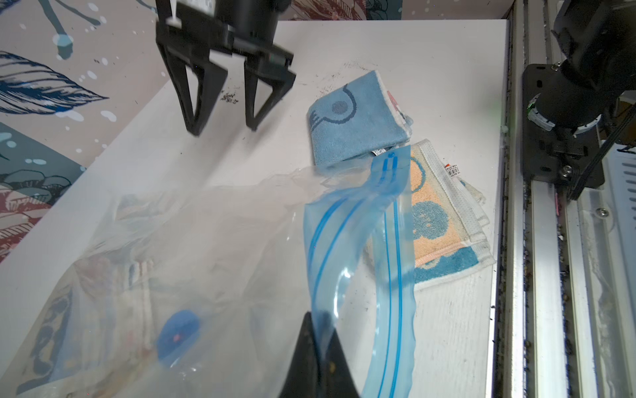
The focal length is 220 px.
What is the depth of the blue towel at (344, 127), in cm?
33.2
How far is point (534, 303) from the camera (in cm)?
21.6
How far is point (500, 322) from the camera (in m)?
0.219
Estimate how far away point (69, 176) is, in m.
0.459
